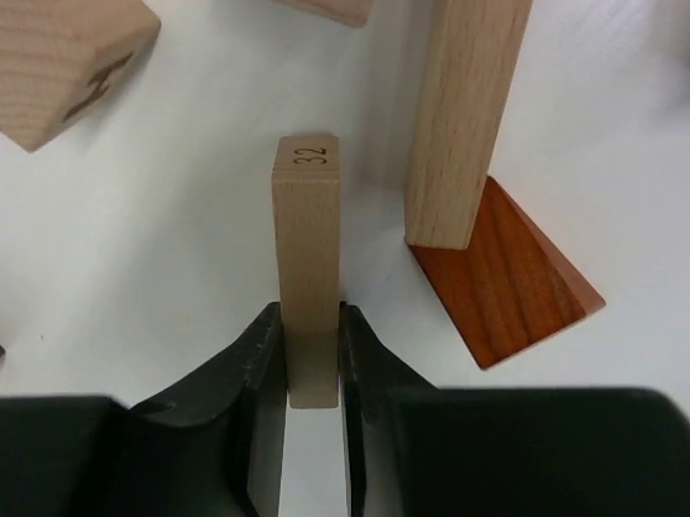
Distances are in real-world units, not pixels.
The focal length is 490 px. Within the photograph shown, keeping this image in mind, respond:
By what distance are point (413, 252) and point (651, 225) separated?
0.205 ft

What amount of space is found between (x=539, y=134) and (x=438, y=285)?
45mm

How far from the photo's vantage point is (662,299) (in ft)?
0.464

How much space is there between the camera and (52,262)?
0.503 feet

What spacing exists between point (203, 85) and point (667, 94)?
107 mm

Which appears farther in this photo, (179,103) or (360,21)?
(179,103)

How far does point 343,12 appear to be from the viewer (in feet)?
0.253

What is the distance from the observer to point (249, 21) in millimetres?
106

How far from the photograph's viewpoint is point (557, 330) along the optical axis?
4.49 inches

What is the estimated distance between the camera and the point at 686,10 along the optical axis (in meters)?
0.098

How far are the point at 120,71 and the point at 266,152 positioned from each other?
1.50 inches

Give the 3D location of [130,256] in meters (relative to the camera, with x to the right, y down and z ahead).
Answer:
(-0.067, -0.001, 0.149)

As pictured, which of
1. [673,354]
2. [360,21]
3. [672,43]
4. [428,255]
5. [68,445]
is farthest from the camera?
[673,354]

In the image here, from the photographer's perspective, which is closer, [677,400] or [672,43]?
[672,43]

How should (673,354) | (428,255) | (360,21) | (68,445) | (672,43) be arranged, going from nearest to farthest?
(68,445), (360,21), (672,43), (428,255), (673,354)

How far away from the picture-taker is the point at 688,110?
11.0 centimetres

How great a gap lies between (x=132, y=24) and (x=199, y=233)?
2.35 inches

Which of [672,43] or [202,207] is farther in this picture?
[202,207]

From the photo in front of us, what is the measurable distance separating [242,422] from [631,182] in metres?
0.109

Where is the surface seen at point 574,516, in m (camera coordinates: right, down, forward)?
(0.014, 0.016, 0.030)

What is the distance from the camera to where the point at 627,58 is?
105 mm

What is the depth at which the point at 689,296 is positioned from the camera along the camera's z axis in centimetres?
14.0

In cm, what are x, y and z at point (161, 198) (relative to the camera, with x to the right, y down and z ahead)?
(-5.2, -1.7, 13.5)
